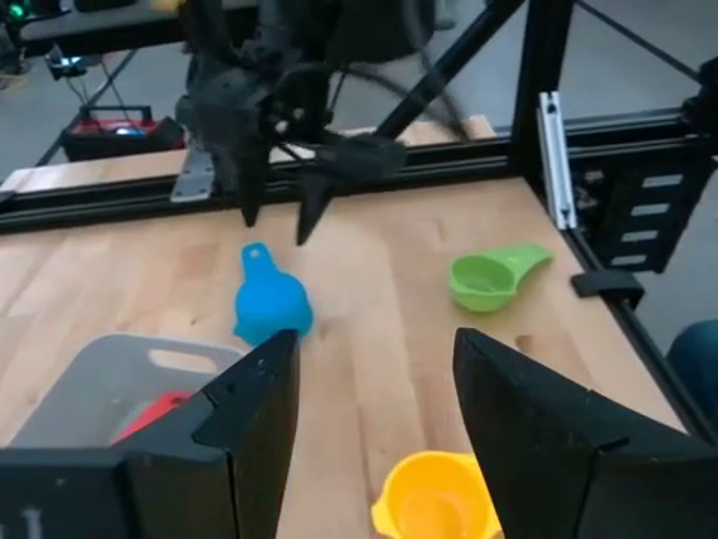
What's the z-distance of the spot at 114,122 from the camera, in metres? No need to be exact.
~1.87 metres

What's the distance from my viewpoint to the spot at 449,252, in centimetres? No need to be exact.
~52 centimetres

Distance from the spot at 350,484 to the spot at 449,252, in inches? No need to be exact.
~10 inches

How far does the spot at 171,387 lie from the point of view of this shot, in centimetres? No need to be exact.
~36 centimetres

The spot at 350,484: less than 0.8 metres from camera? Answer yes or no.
yes

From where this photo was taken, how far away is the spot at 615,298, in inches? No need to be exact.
~18 inches

